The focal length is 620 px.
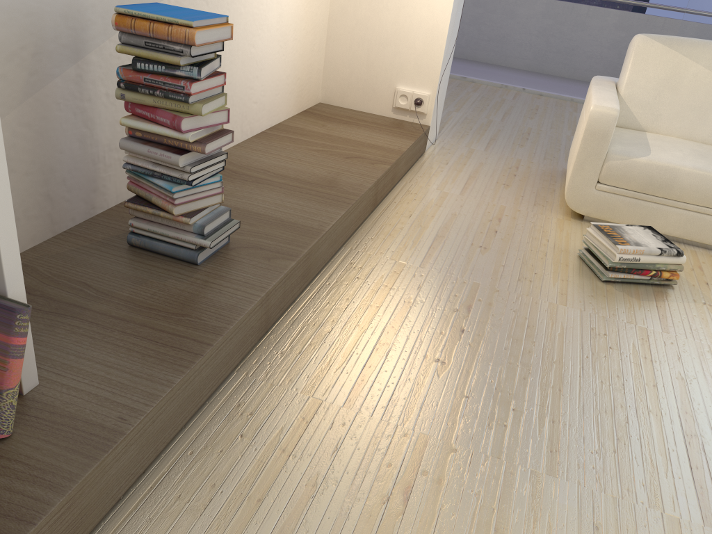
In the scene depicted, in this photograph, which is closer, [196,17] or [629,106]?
[196,17]

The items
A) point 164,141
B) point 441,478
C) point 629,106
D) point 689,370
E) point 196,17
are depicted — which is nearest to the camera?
point 441,478

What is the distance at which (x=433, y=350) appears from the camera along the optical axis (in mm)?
1915

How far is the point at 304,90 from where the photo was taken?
3537 mm

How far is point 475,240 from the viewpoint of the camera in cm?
269

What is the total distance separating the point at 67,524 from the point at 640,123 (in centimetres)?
322

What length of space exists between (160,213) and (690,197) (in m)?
2.35

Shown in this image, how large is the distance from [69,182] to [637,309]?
204 centimetres

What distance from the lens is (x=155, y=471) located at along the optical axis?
137 cm

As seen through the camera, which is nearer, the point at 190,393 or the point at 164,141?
the point at 190,393

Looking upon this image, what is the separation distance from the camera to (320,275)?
224 cm

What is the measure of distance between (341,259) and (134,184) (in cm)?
82

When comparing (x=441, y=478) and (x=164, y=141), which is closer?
(x=441, y=478)

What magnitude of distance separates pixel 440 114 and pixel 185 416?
2.93m

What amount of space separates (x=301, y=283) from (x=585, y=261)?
1285 millimetres

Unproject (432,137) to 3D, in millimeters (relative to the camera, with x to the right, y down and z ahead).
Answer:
(482, -813, 3866)

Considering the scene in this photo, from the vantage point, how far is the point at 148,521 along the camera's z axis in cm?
125

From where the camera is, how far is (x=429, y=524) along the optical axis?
1337mm

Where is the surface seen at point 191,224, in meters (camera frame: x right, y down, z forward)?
(-0.49, -0.12, 1.83)

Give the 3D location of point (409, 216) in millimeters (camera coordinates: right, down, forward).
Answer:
(248, -232, 2834)

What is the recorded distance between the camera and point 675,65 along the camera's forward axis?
3.19 m

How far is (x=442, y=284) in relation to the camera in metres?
2.30

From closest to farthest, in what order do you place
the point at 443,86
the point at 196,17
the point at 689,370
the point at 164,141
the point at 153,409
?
the point at 153,409, the point at 196,17, the point at 164,141, the point at 689,370, the point at 443,86
